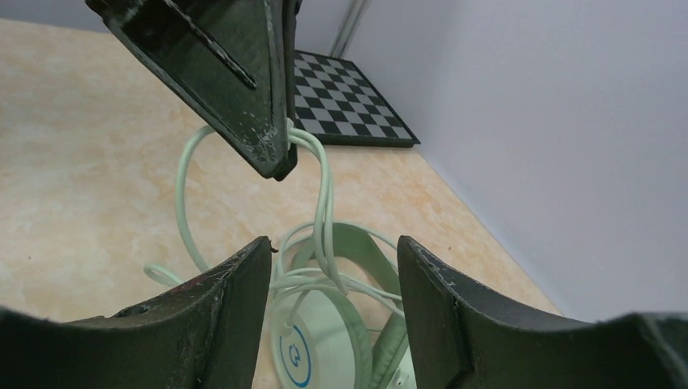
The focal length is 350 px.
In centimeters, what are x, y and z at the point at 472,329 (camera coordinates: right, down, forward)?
(2.5, 2.5, 6.7)

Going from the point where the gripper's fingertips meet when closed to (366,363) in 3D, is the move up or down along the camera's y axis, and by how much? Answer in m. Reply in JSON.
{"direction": "down", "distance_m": 0.109}

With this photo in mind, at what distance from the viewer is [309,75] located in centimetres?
72.3

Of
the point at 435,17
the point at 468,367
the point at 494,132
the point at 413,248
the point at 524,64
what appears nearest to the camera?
the point at 468,367

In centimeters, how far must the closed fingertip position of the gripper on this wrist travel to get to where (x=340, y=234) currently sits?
28.2

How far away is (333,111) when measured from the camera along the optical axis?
0.660m

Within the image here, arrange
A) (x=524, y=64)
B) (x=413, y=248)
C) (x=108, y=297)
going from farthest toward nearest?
(x=524, y=64) > (x=108, y=297) > (x=413, y=248)

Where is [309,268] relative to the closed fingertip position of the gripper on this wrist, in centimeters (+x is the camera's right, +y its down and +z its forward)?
(-3.4, 5.8, 23.3)

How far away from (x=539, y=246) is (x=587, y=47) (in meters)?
0.325

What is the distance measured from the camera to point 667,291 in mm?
488

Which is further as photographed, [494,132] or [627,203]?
[494,132]

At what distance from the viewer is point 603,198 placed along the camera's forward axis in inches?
20.89

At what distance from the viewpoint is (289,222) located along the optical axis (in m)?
0.453

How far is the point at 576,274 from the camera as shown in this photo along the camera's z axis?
569 millimetres

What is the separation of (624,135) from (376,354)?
0.489m

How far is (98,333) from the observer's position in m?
0.043

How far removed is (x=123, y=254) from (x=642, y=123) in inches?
26.29

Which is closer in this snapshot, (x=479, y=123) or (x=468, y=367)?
(x=468, y=367)

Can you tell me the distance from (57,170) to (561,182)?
27.16 inches

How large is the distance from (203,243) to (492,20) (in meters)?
0.607

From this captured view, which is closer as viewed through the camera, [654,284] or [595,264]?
[654,284]

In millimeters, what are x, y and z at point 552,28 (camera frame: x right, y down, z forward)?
(332, -269, 554)

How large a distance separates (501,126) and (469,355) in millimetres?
641

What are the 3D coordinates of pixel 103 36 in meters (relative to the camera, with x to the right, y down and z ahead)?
(-0.384, -0.256, 0.553)

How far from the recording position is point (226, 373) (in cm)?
8.8

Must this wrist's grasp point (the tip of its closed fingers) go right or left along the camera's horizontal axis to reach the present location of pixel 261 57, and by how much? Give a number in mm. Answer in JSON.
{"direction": "left", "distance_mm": 29}

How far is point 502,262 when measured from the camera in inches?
23.52
